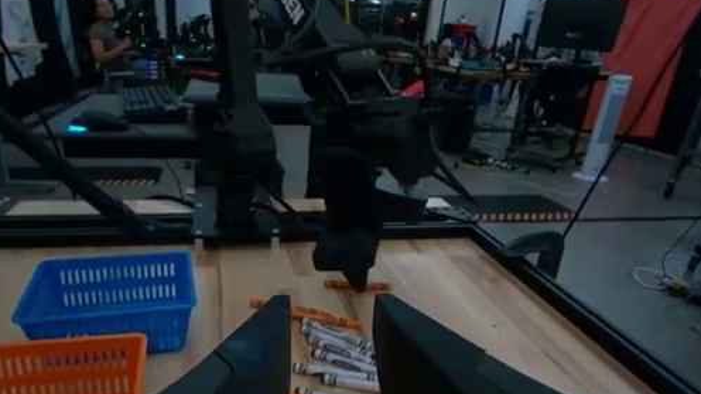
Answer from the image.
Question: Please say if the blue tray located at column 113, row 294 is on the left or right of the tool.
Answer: left

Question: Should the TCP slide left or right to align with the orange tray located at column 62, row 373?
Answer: left

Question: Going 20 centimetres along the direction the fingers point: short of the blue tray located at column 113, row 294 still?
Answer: Yes.

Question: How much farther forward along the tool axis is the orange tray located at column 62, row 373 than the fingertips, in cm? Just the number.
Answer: 20.4

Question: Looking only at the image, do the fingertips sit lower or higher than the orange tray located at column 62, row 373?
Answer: Higher.

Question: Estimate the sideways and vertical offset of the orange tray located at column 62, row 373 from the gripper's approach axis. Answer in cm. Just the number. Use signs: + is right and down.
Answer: -18.8, 17.5

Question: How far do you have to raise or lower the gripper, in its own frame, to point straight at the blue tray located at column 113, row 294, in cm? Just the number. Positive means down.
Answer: 18.0

